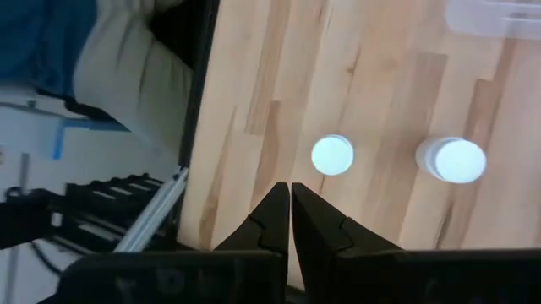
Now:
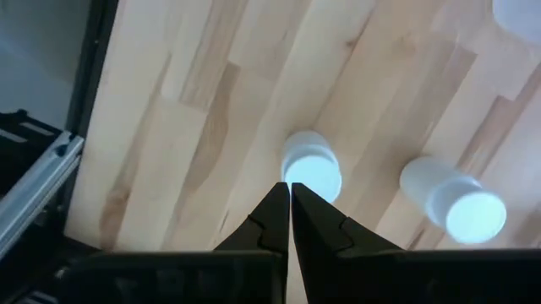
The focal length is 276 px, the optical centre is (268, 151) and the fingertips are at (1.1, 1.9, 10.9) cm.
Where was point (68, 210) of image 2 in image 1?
[179, 222]
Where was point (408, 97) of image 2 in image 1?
[404, 96]
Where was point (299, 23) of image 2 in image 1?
[313, 66]
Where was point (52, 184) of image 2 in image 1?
[169, 204]
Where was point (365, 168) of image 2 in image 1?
[385, 154]
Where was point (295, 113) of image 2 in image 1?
[322, 125]
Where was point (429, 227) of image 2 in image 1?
[458, 194]
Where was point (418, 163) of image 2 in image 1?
[427, 143]
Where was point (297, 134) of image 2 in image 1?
[325, 139]
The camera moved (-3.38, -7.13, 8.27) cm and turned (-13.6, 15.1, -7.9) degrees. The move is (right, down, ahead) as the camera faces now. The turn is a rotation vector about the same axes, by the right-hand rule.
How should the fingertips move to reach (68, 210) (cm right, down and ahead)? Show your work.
Same point in image 1: (179, 222)
Lens distortion: small
With the camera's turn undone = (179, 222) rotated by (13.6, -15.1, 7.9) degrees = (87, 140)
Disparity in y = 140 - 210 = -70 px
Pixels from centre = 140 - 151 = -11 px
Depth = (focal length * move down - pixels from centre * move ahead) / disparity = (276 * (-7.13) - (-11) * 8.27) / (-70) = (-1967.88 - (-90.97)) / (-70) = -1876.91 / (-70) = 26.8 cm
Right of the camera: about -19.7 cm
Down from the camera: about 5.9 cm
Offset = (right, down, depth) - fingertips = (-19.7, 5.9, 26.8) - (1.1, 1.9, 10.9) = (-20.8, 4.0, 15.9) cm
Between the fingers? no
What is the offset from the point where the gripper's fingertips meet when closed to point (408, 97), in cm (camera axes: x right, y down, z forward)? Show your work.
Same point in image 1: (404, 96)
Lens distortion: small
With the camera's turn undone = (404, 96) rotated by (13.6, -15.1, 7.9) degrees = (339, 46)
Disparity in x = 339 - 408 = -69 px
Pixels from centre = 339 - 268 = 71 px
Depth = (focal length * move right - pixels from centre * move ahead) / disparity = (276 * (-3.38) - 71 * 8.27) / (-69) = (-932.88 - 587.17) / (-69) = -1520.05 / (-69) = 22.0 cm
Right of the camera = (x - centre x) * depth / focal length = (408 - 268) * 22.0 / 276 = 11.2 cm
Down from the camera = (y - centre y) * depth / focal length = (97 - 151) * 22.0 / 276 = -4.3 cm
Offset = (right, down, depth) - fingertips = (11.2, -4.3, 22.0) - (1.1, 1.9, 10.9) = (10.1, -6.2, 11.1) cm
Between the fingers? no
